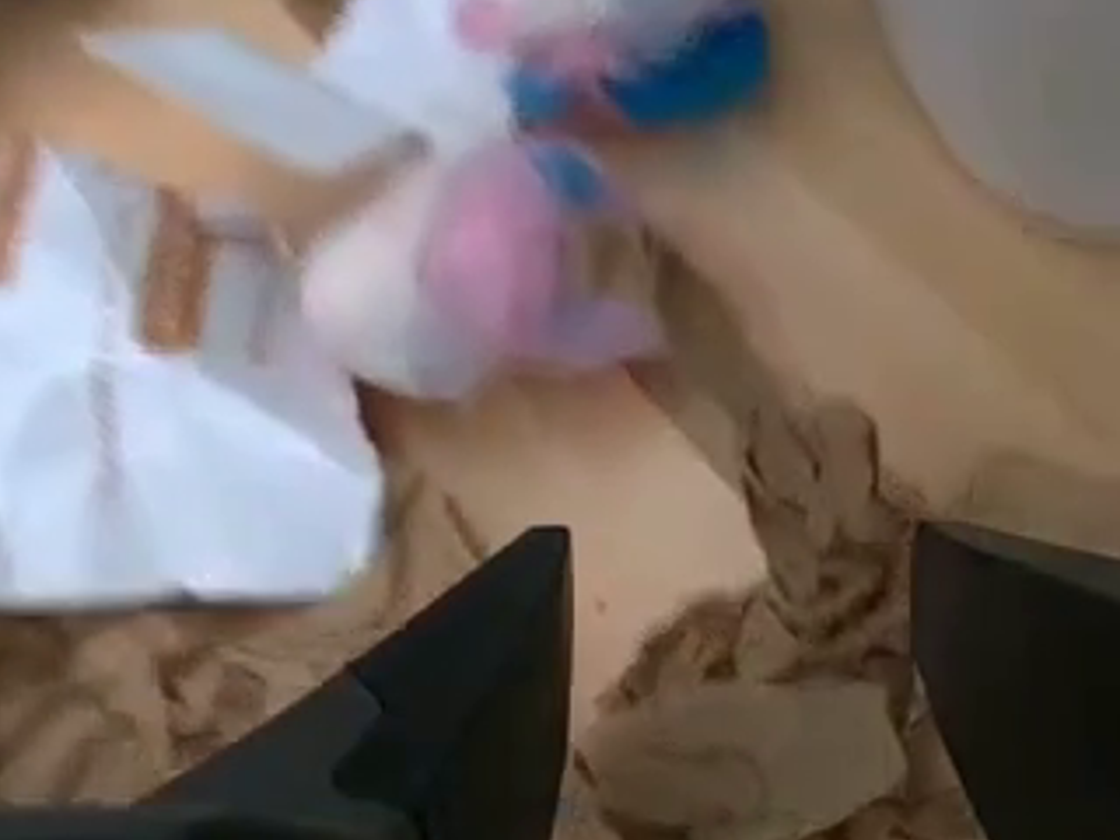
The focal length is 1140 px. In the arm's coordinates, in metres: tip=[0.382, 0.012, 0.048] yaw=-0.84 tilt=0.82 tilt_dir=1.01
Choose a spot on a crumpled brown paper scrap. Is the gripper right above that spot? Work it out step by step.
Crumpled brown paper scrap: pixel (754, 733)
Spot straight below the gripper: (811, 653)
Error right in the image ≈ -0.009 m
Error up in the image ≈ -0.010 m
Image right, in the arm's axes = (cos(yaw), sin(yaw)) = (cos(-0.84), sin(-0.84)) = (0.667, -0.745)
Image up, in the arm's axes = (-sin(yaw), cos(yaw)) = (0.745, 0.667)
Move = error right × image right + error up × image up = -0.009 × (0.667, -0.745) + (-0.010) × (0.745, 0.667) = (-0.013, 0.000) m
New position = tip + move = (0.382, 0.012) + (-0.013, 0.000) = (0.369, 0.012) m
Distance to move = √((-0.013)² + 0.000²) = 0.013 m
Lined up (within 0.02 m)? 0.013 < 0.02, so yes
